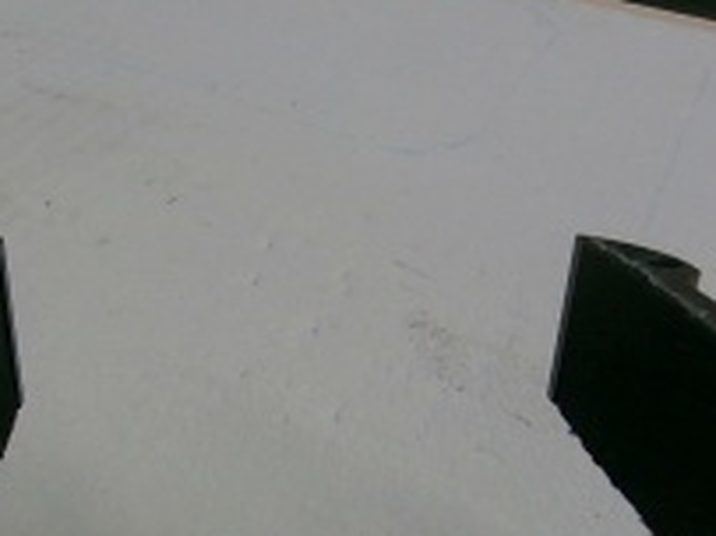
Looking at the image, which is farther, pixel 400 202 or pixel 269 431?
pixel 400 202

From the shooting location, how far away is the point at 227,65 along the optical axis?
358 mm

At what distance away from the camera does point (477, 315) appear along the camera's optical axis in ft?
0.801

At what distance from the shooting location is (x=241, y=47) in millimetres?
375

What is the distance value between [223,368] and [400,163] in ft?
0.416

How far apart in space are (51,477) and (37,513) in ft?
0.034

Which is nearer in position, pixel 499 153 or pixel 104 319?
pixel 104 319

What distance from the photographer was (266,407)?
20.4 centimetres

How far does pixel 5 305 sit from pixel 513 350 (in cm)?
16.1

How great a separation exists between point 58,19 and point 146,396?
263mm

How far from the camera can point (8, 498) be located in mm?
170

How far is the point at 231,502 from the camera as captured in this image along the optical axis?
0.590 feet

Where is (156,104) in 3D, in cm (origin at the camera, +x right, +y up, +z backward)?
(-8.7, 7.1, -32.5)

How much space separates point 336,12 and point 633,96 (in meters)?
0.151

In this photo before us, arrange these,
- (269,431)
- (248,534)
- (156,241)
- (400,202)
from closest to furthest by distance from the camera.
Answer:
(248,534)
(269,431)
(156,241)
(400,202)

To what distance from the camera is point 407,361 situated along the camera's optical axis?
8.85 inches

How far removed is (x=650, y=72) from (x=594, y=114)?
0.057m

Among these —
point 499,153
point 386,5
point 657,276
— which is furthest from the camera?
point 386,5

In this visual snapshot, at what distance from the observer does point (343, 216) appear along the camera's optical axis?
0.275 m

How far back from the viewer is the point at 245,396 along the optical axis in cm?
20.6

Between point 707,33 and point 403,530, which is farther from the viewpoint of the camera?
point 707,33

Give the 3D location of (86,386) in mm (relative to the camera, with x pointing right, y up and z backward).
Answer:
(-74, -32, -201)

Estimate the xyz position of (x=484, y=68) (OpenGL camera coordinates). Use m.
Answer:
(0.056, 0.092, -0.378)
